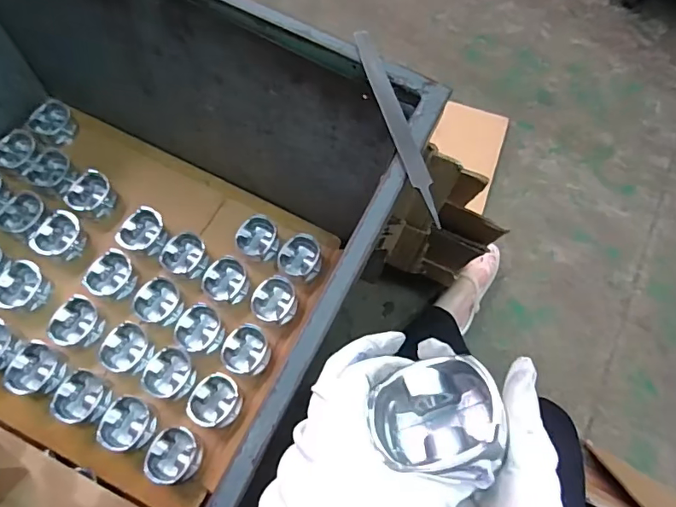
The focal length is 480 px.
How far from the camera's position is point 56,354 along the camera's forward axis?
0.73m

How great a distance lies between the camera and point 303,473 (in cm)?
25.6

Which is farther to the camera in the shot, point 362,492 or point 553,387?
point 553,387

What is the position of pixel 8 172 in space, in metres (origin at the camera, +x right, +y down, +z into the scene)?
(-0.580, -0.142, 0.846)

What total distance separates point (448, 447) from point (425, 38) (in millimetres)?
1361

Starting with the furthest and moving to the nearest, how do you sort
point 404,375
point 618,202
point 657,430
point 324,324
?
point 618,202, point 657,430, point 324,324, point 404,375

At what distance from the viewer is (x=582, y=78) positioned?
139.1 centimetres

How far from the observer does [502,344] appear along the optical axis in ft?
3.64

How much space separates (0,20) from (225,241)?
50.0 cm

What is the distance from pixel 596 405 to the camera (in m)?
1.09

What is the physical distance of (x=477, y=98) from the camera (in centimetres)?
138.1

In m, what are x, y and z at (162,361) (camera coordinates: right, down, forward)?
(-0.272, 0.167, 0.744)

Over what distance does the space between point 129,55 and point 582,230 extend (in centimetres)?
109.3

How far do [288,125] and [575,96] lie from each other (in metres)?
1.09

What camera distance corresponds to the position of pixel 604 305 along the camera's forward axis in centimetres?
116.1

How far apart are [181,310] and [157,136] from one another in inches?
12.77

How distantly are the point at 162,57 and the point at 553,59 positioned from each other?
4.087ft

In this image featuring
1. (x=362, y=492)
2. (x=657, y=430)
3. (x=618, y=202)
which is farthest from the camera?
(x=618, y=202)

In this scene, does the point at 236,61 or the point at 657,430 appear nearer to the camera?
the point at 236,61

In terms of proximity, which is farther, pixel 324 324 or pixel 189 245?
pixel 189 245

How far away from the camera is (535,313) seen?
113.3 cm

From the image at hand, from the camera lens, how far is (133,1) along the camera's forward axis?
1.930 feet

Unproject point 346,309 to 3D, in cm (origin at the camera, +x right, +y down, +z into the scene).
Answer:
(2.0, 12.8, 109.9)
